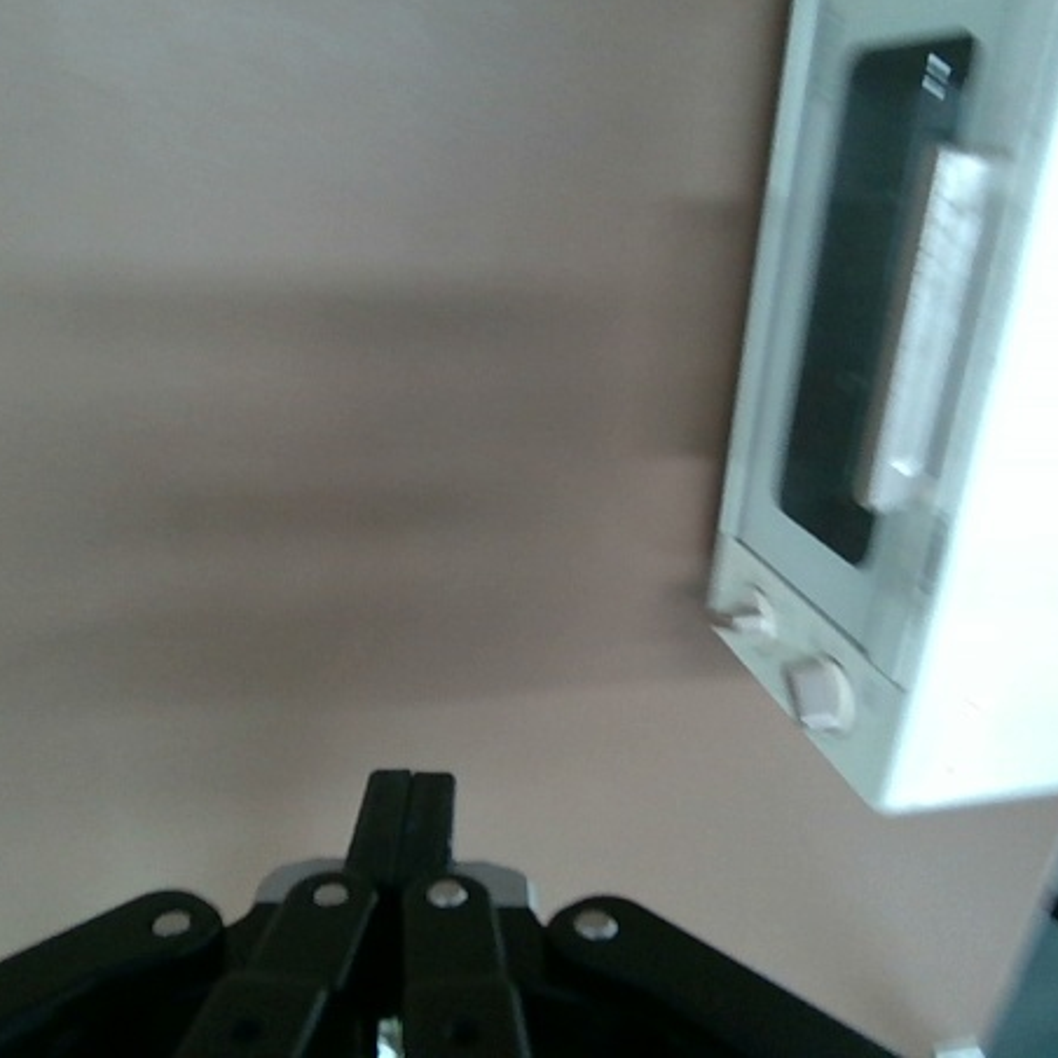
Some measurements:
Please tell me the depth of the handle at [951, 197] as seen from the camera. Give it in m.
0.309 m
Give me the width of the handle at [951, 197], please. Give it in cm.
2.5 cm
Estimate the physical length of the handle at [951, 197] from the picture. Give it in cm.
13.4 cm
